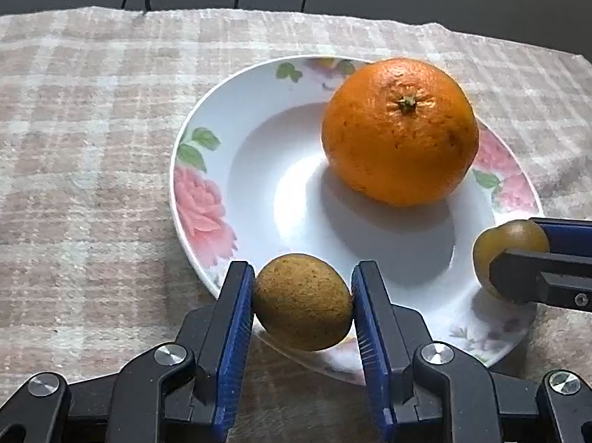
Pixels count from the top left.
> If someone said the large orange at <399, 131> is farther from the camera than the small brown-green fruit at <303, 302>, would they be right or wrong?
right
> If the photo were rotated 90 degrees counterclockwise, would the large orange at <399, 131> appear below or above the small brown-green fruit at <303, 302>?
above
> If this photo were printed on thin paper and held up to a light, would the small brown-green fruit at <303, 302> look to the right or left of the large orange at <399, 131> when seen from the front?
left
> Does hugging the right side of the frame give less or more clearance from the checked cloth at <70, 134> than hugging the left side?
more
